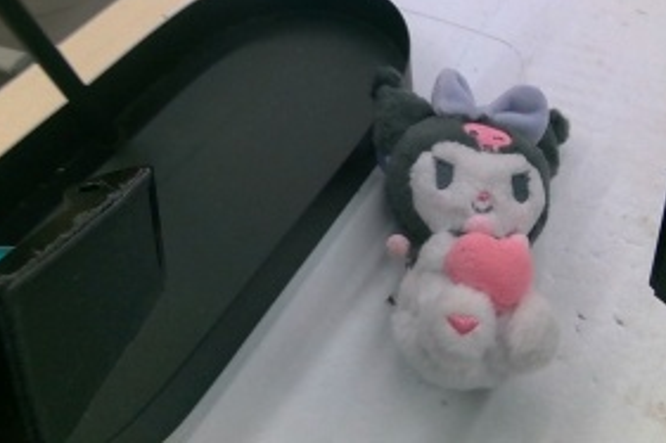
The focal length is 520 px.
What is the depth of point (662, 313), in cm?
19.9
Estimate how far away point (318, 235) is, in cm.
23.4
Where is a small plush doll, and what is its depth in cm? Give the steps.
Position in the image: (468, 152)
Edges: (470, 91), (470, 387)
Apparent span = 387 − 91 = 296 px
Real span ≈ 11.2 cm
Depth = focal length × real span / apparent span = 520 × 11.2 / 296 = 19.7 cm
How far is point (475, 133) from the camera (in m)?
0.199
